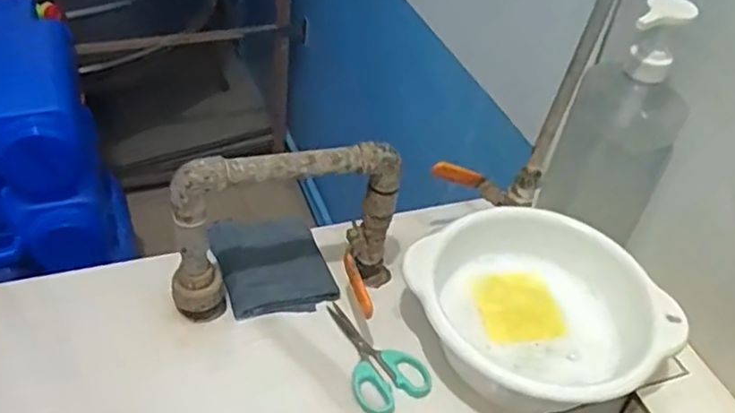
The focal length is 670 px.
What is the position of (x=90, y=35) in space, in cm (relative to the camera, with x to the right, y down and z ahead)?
(-69.9, -43.2, 166.0)

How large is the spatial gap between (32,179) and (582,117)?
2.901 ft

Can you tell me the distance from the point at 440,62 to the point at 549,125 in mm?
1192

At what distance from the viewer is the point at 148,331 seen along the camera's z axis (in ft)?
2.011

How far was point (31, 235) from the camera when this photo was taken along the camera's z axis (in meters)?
1.109

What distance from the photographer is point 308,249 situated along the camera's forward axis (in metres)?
0.665

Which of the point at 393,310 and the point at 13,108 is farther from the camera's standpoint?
the point at 13,108

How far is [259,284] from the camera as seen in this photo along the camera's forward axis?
0.621 metres

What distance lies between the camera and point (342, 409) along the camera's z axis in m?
0.559

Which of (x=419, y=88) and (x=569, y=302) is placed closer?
(x=569, y=302)

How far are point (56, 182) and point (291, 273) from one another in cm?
64.7

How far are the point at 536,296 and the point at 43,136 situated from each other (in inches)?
31.65

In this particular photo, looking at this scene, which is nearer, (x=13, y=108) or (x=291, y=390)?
(x=291, y=390)

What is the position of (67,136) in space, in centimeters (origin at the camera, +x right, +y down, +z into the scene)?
(-47.9, -11.1, 104.8)

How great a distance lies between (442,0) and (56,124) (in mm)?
953

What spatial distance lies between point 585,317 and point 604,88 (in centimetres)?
20.9

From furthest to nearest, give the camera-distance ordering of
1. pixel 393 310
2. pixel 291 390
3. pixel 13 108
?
1. pixel 13 108
2. pixel 393 310
3. pixel 291 390

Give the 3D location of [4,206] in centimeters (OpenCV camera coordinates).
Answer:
(-60.4, 0.0, 108.6)

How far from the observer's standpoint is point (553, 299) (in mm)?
625

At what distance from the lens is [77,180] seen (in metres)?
1.111

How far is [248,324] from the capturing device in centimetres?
61.5

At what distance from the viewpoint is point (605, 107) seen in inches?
24.19

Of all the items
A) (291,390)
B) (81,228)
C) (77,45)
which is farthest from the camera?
(77,45)
